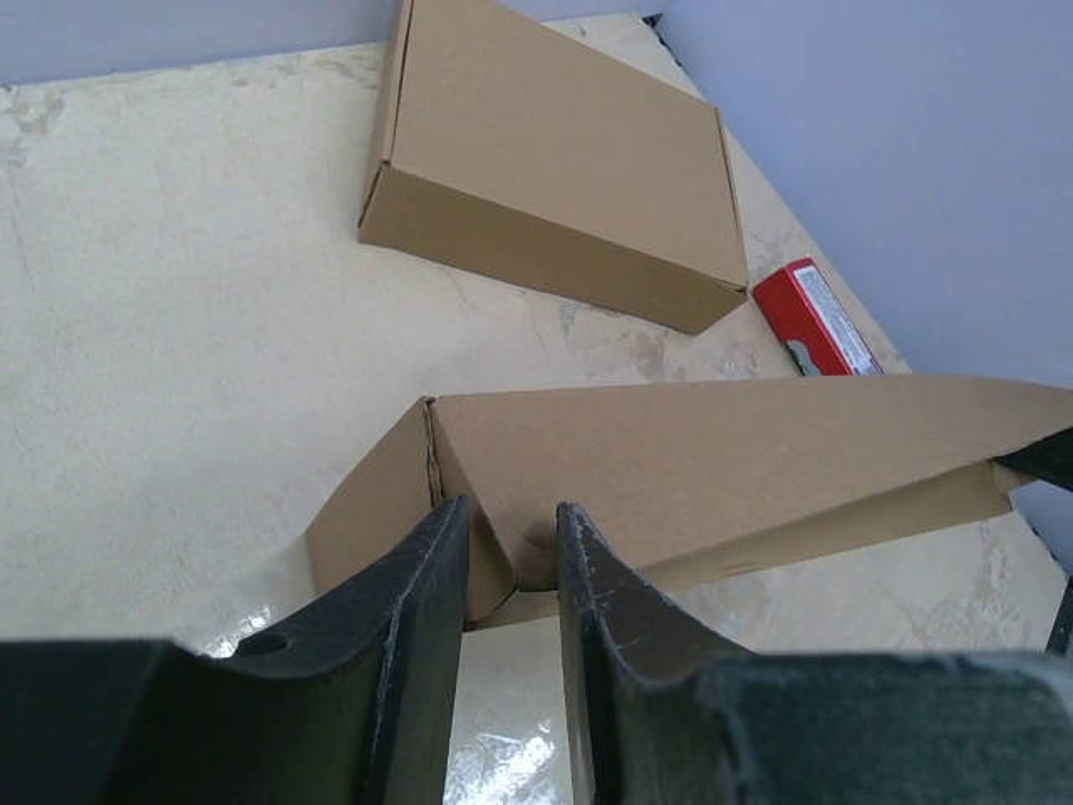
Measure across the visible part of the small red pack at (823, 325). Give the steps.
Actual size ≈ 5.3 cm
Endpoints: (788, 348), (844, 312)
Apparent size = √((844 - 788)² + (348 - 312)²) = 67 px
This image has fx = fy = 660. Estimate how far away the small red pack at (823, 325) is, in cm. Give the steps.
Depth = focal length · actual size / apparent size = 660 · 5.3 / 67 = 52.2 cm
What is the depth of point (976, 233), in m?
0.596
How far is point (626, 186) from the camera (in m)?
0.439
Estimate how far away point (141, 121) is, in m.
0.365
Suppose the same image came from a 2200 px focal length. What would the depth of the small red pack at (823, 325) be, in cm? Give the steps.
Depth = focal length · actual size / apparent size = 2200 · 5.3 / 67 = 174.0 cm
